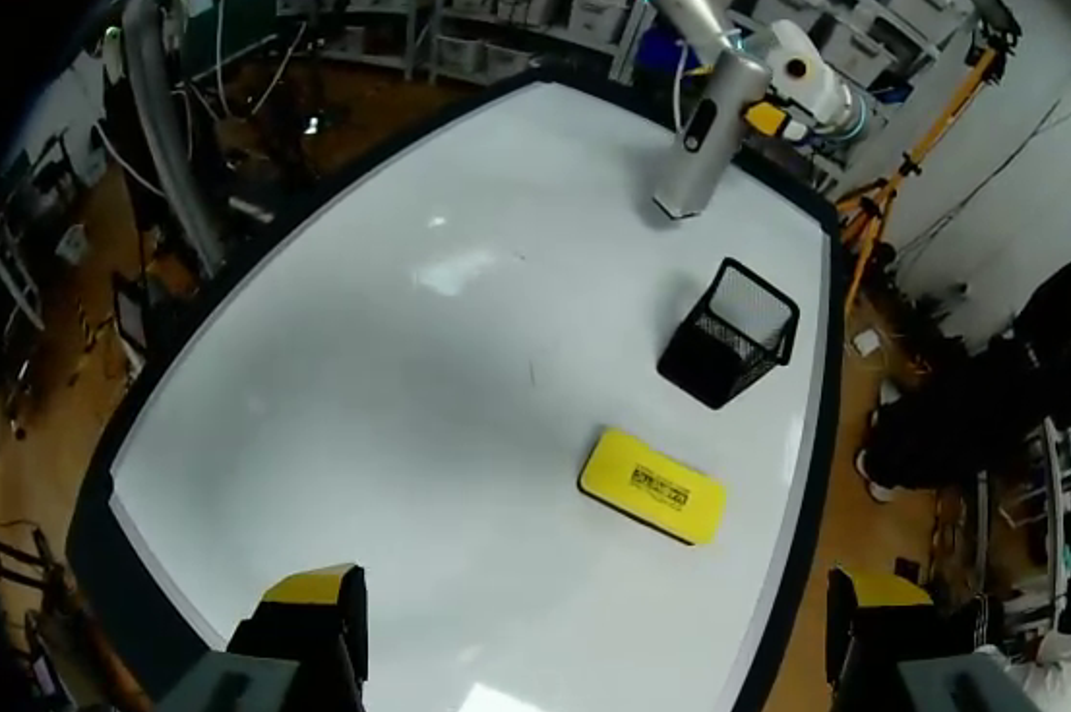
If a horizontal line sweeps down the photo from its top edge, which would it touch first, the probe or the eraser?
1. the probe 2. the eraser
1. the probe
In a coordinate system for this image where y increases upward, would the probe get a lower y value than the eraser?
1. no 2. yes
1. no
